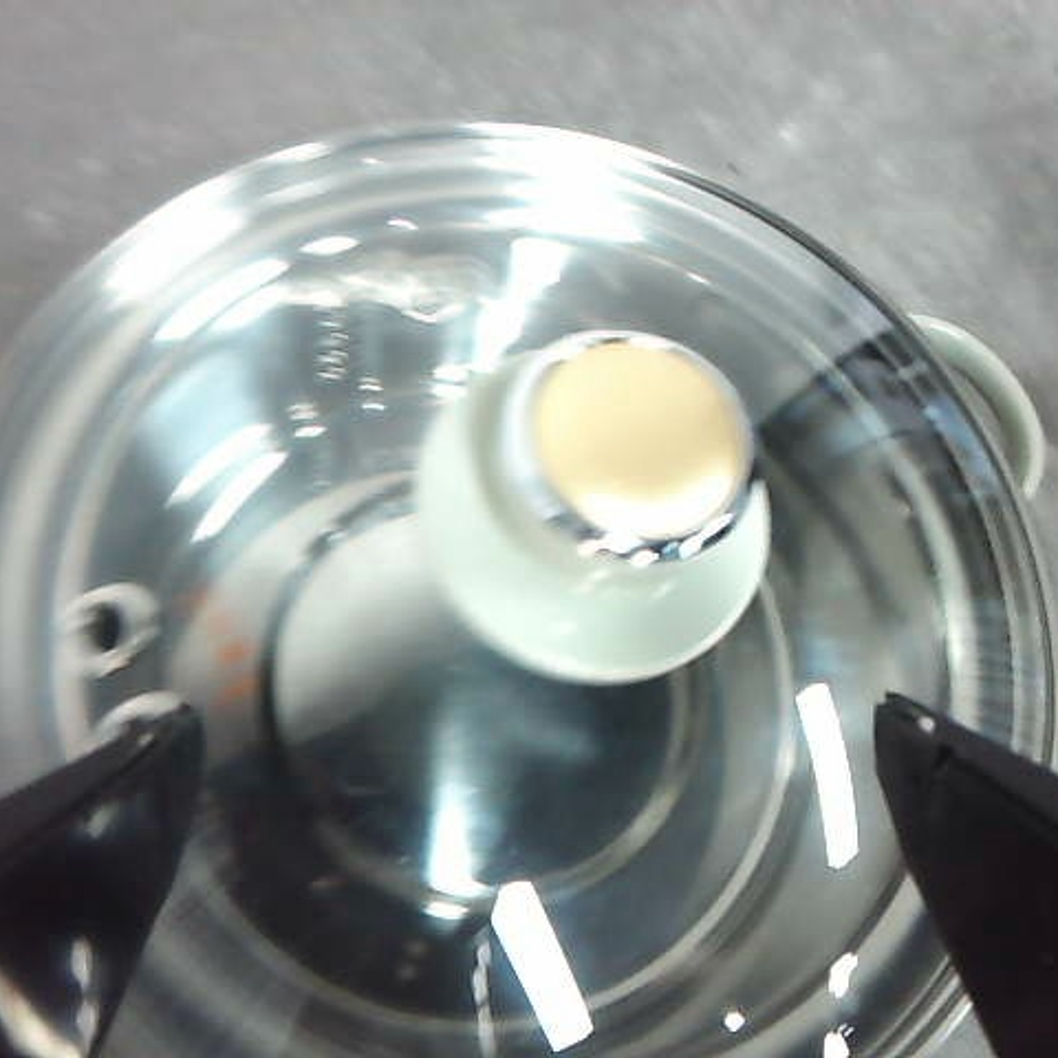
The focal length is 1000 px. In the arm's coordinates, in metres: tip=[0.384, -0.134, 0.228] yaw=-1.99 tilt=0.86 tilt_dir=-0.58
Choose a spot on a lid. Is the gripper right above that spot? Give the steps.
Lid: pixel (483, 598)
Where the gripper would land: (434, 908)
Error right in the picture: about -0.003 m
Error up in the picture: about 0.035 m
Picture right, in the arm's axes = (cos(yaw), sin(yaw)) = (cos(-1.99), sin(-1.99)) = (-0.407, -0.913)
Picture up, in the arm's axes = (-sin(yaw), cos(yaw)) = (0.913, -0.407)
Move = error right * picture right + error up * picture up = -0.003 * (-0.407, -0.913) + 0.035 * (0.913, -0.407) = (0.033, -0.012) m
Goal = tip + move = (0.384, -0.134) + (0.033, -0.012) = (0.417, -0.146) m
Distance to move = sqrt(0.033^2 + (-0.012)^2) = 0.035 m
Lined up (within 0.02 m)? 0.035 >= 0.02, so no
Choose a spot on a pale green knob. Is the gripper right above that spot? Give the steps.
Pale green knob: pixel (640, 452)
Where the gripper would land: (434, 908)
Error right in the picture: about 0.020 m
Error up in the picture: about 0.053 m
Picture right, in the arm's axes = (cos(yaw), sin(yaw)) = (cos(-1.99), sin(-1.99)) = (-0.407, -0.913)
Picture up, in the arm's axes = (-sin(yaw), cos(yaw)) = (0.913, -0.407)
Move = error right * picture right + error up * picture up = 0.020 * (-0.407, -0.913) + 0.053 * (0.913, -0.407) = (0.040, -0.040) m
Goal = tip + move = (0.384, -0.134) + (0.040, -0.040) = (0.424, -0.174) m
Distance to move = sqrt(0.040^2 + (-0.040)^2) = 0.057 m
Lined up (within 0.02 m)? 0.057 >= 0.02, so no
